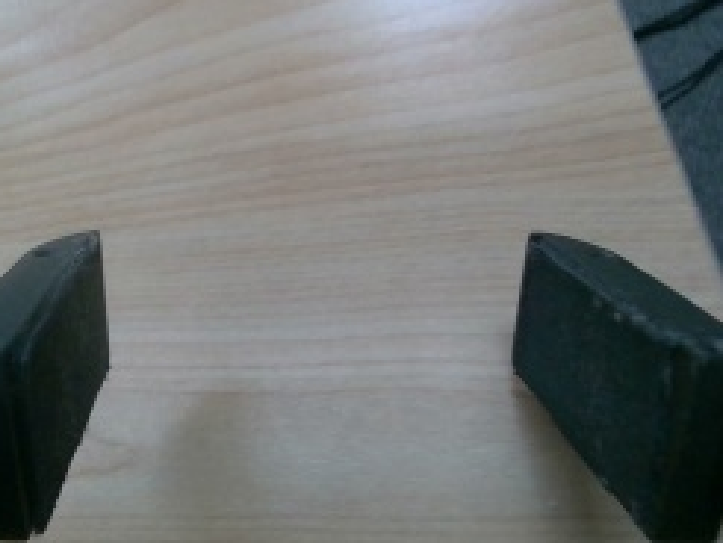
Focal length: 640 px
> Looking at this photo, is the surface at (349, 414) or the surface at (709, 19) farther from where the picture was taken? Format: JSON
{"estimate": "surface at (709, 19)"}
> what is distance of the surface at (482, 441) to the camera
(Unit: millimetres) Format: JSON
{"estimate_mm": 110}
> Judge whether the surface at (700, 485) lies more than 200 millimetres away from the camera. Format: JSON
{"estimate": false}
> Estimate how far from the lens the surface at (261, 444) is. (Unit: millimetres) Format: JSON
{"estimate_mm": 112}
